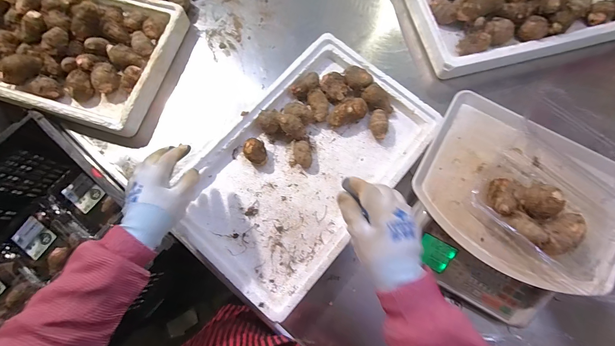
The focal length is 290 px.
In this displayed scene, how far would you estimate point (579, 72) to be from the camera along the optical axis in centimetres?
67.0

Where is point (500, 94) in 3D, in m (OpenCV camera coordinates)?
(0.403, -0.165, 0.613)

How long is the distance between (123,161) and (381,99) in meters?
0.522

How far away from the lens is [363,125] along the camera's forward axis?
572 millimetres

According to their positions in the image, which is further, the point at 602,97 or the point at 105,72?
the point at 602,97

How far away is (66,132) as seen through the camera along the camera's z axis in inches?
22.87

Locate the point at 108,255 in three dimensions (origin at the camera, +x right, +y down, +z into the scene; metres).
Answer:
(-0.219, 0.091, 0.323)

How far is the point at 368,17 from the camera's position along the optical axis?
666mm

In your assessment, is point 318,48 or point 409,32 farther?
point 409,32

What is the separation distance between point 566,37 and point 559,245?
486mm

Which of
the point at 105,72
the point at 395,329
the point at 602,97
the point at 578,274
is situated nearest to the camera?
the point at 395,329

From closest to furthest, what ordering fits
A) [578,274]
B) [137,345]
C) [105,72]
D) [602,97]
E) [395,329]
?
[395,329], [578,274], [105,72], [602,97], [137,345]

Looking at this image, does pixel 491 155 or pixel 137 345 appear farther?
pixel 137 345

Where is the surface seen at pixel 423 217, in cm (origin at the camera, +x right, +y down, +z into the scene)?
(18.0, 7.0, 45.8)

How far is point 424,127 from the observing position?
554 mm

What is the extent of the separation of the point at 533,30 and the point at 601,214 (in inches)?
15.33

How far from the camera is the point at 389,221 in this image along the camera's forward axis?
321 millimetres

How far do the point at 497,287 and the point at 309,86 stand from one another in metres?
0.464

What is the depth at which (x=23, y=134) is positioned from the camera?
0.580 meters

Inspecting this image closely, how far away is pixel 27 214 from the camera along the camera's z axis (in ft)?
2.194

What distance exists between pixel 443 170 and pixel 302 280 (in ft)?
0.923

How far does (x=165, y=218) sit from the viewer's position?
37.7cm

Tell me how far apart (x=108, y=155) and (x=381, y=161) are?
0.534m
